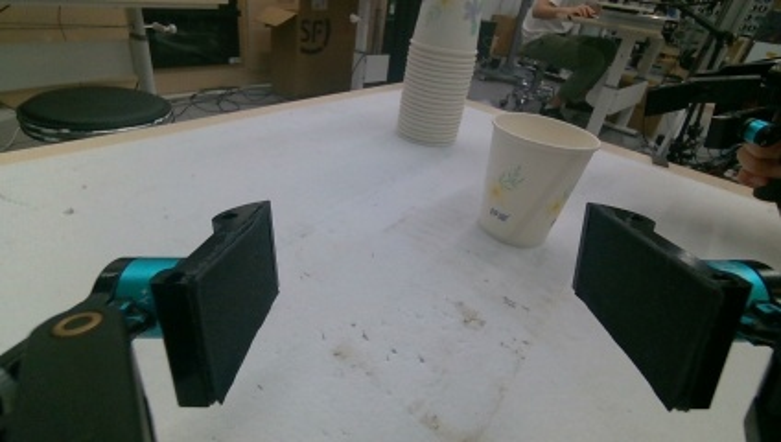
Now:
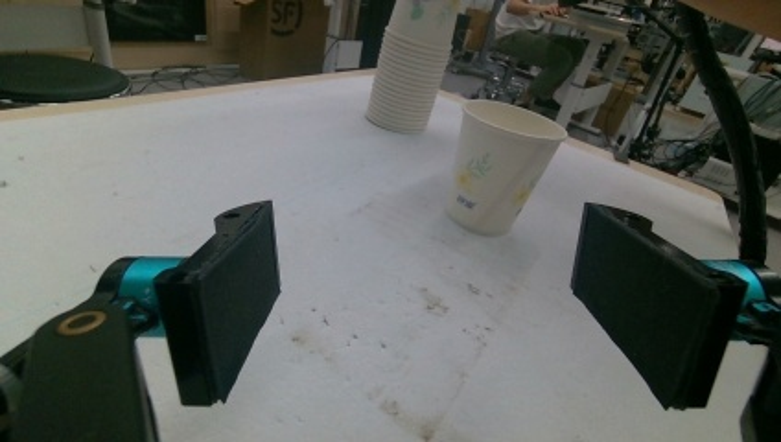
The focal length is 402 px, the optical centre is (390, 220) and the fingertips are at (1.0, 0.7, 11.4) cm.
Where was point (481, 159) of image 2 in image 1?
[513, 172]
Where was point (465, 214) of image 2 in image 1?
[498, 227]
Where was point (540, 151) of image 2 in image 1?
[573, 162]
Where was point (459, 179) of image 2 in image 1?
[491, 192]
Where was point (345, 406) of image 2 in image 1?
[387, 419]
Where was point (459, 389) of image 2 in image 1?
[499, 403]
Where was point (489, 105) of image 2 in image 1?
[518, 118]
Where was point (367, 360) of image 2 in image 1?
[406, 374]
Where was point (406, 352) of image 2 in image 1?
[444, 366]
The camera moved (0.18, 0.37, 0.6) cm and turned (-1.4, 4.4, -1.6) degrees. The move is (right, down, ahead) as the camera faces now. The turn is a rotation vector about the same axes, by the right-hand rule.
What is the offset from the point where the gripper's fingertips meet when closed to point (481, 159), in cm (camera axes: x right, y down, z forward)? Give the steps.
In image 1: (513, 172)
Lens distortion: small
Without the rotation = (513, 172) rotated by (1.4, -4.4, 1.6) degrees = (482, 166)
Shift in y = 166 - 159 = 7 px, too small to triangulate
Depth: about 26.3 cm
Right of the camera = (x - centre x) * depth / focal length = (481 - 390) * 26.3 / 402 = 6.0 cm
Down from the camera = (y - centre y) * depth / focal length = (159 - 220) * 26.3 / 402 = -4.0 cm
From the fingertips = (right, down, depth) - fingertips = (6.0, -4.0, 26.3) - (1.0, 0.7, 11.4) = (5.0, -4.7, 14.9) cm
Between the fingers? no
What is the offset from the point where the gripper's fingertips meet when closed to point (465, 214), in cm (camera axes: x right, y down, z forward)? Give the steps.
In image 1: (498, 227)
Lens distortion: small
Without the rotation = (498, 227) rotated by (1.4, -4.4, 1.6) degrees = (465, 220)
Shift in y = 220 - 214 = 6 px, too small to triangulate
Depth: about 29.0 cm
Right of the camera = (x - centre x) * depth / focal length = (465 - 390) * 29.0 / 402 = 5.4 cm
Down from the camera = (y - centre y) * depth / focal length = (214 - 220) * 29.0 / 402 = -0.4 cm
From the fingertips = (right, down, depth) - fingertips = (5.4, -0.4, 29.0) - (1.0, 0.7, 11.4) = (4.4, -1.1, 17.6) cm
Between the fingers? no
